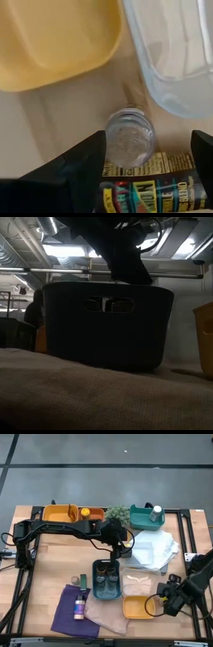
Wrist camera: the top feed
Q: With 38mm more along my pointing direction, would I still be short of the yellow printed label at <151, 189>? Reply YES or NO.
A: NO
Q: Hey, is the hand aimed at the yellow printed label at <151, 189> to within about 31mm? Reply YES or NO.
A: NO
